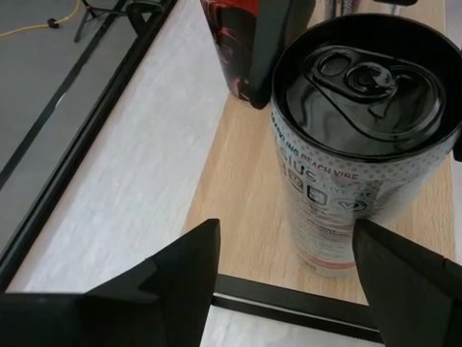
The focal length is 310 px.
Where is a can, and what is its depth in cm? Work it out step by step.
Pixel: (372, 96)
Edge pixels: (276, 69), (420, 186)
Span in the image = √((420 - 276)² + (186 - 69)²) = 186 px
Physical span ≈ 5.4 cm
Distance from the camera = focal length × physical span / span in the image = 310 × 5.4 / 186 = 9.0 cm
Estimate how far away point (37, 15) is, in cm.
226.9
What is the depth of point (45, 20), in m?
2.218
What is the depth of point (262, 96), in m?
0.098
